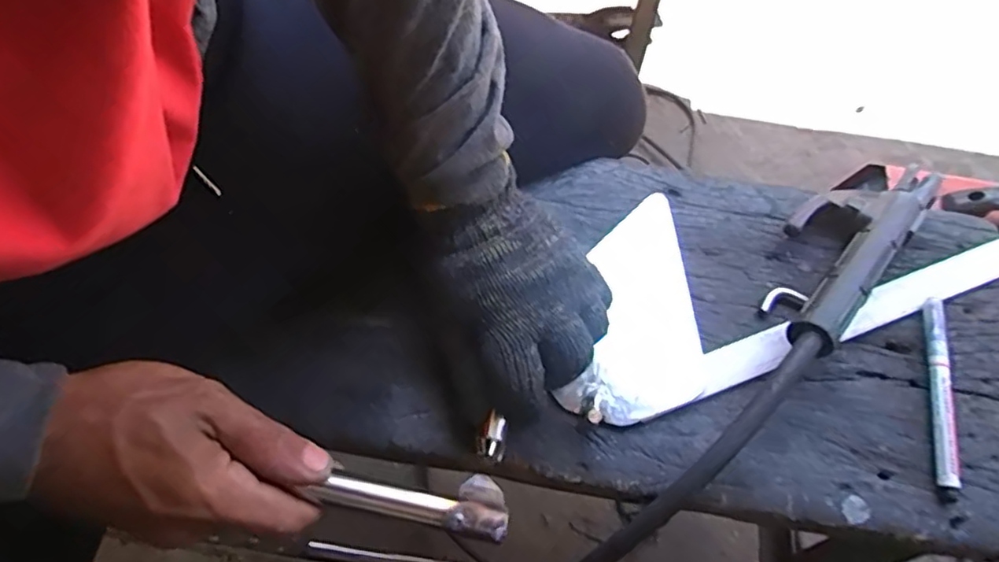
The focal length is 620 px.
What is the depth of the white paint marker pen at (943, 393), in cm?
40.6
